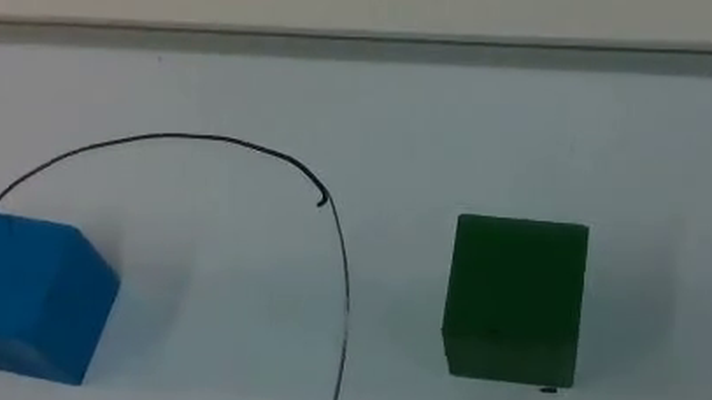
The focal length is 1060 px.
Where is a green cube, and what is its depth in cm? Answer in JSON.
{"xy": [514, 299], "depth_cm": 38.4}
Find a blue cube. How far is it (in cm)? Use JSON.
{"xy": [16, 295], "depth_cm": 40.4}
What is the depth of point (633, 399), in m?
0.42
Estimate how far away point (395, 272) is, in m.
0.45
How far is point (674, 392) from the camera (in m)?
0.42
